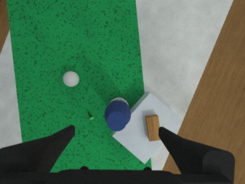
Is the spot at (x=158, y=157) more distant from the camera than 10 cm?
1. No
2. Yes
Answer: 2.
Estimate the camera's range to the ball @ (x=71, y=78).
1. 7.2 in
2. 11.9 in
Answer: 2.
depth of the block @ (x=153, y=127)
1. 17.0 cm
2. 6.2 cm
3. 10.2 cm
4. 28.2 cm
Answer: 4.
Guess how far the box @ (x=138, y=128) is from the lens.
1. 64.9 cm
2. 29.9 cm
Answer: 2.
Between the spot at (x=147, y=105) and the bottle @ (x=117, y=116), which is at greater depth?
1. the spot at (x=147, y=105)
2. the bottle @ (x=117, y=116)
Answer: 1.
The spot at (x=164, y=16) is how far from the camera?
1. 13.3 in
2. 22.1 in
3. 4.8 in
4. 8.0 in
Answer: 1.
